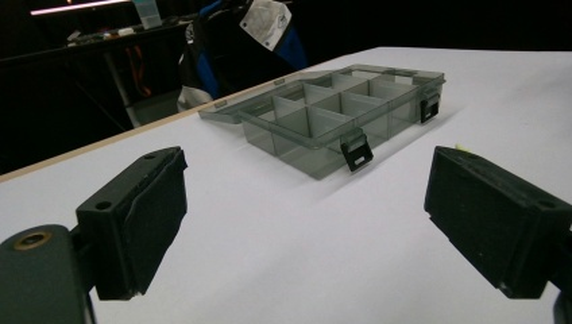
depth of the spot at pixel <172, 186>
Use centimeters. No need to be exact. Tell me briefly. Estimated at 9 cm.
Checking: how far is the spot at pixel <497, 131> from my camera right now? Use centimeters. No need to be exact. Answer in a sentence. It's roughly 28 cm from the lens.
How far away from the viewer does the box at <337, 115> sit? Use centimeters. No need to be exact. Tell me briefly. About 27 cm.
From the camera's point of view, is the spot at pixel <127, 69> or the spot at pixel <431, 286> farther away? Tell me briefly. Farther: the spot at pixel <127, 69>
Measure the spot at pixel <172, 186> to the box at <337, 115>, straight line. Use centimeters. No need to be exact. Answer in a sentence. That's roughly 21 cm.
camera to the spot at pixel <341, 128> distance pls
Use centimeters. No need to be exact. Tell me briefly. About 24 cm.
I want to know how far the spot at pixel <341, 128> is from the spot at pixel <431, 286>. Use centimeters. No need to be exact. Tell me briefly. Just about 13 cm.
